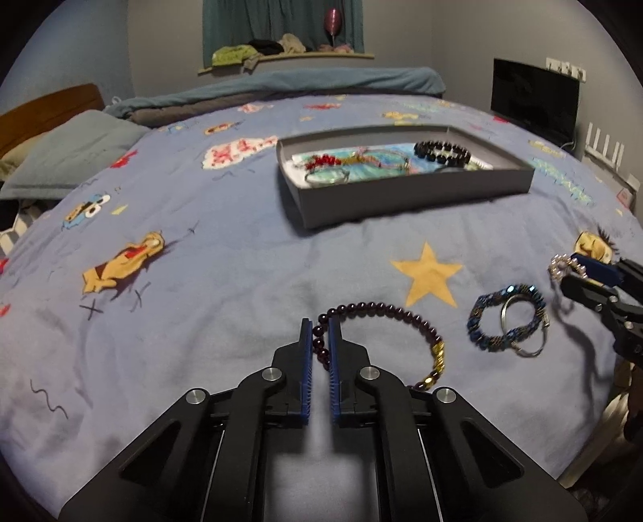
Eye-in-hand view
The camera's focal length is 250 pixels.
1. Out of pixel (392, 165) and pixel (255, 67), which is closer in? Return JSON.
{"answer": "pixel (392, 165)"}
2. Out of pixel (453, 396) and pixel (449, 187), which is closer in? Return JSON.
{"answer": "pixel (453, 396)"}
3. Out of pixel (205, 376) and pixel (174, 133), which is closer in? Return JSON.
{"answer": "pixel (205, 376)"}
